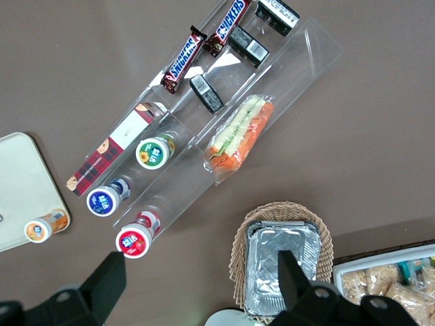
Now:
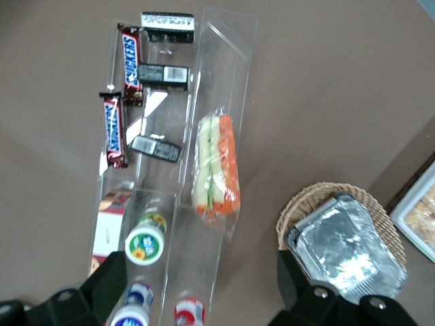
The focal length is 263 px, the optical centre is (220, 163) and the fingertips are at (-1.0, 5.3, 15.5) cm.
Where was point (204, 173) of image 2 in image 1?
[230, 130]
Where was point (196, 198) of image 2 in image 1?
[214, 141]
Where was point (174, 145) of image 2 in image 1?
[220, 100]
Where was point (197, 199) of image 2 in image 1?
[214, 142]
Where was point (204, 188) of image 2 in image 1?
[224, 138]
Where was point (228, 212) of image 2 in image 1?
[227, 168]
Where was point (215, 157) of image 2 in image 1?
[245, 125]
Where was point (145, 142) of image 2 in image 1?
[201, 83]
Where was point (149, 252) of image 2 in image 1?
[152, 160]
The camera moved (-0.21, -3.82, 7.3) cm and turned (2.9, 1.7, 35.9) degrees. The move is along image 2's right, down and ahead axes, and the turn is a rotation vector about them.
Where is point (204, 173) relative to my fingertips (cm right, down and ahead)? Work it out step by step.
Match in image 1: (230, 130)
Lens distortion: small
Corrected for the turn = (230, 130) rotated by (-2.9, -1.7, -35.9) degrees = (206, 145)
Shift in y = 145 - 173 = -28 px
Pixels from centre = 145 - 163 = -18 px
Depth = (focal length * move down - pixels from centre * move ahead) / shift = (263 * (-3.82) - (-18) * 7.3) / (-28) = (-1004.66 - (-131.4)) / (-28) = -873.26 / (-28) = 31.2 cm
Right of the camera = (x - centre x) * depth / focal length = (204 - 220) * 31.2 / 263 = -1.9 cm
Down from the camera = (y - centre y) * depth / focal length = (173 - 163) * 31.2 / 263 = 1.2 cm
From the fingertips = (right, down, depth) - fingertips = (-1.9, 1.2, 31.2) - (-1.0, 5.3, 15.5) = (-0.9, -4.1, 15.7) cm
Is that point where the fingertips would close? no
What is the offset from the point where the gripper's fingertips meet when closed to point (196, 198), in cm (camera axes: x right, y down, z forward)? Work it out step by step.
Match in image 1: (214, 141)
Lens distortion: small
Corrected for the turn = (214, 141) rotated by (-2.9, -1.7, -35.9) degrees = (199, 164)
Shift in y = 164 - 198 = -34 px
Pixels from centre = 164 - 163 = 1 px
Depth = (focal length * move down - pixels from centre * move ahead) / shift = (263 * (-3.82) - 1 * 7.3) / (-34) = (-1004.66 - 7.3) / (-34) = -1011.96 / (-34) = 29.8 cm
Right of the camera = (x - centre x) * depth / focal length = (196 - 220) * 29.8 / 263 = -2.7 cm
Down from the camera = (y - centre y) * depth / focal length = (198 - 163) * 29.8 / 263 = 4.0 cm
From the fingertips = (right, down, depth) - fingertips = (-2.7, 4.0, 29.8) - (-1.0, 5.3, 15.5) = (-1.7, -1.3, 14.3) cm
Is that point where the fingertips would close? no
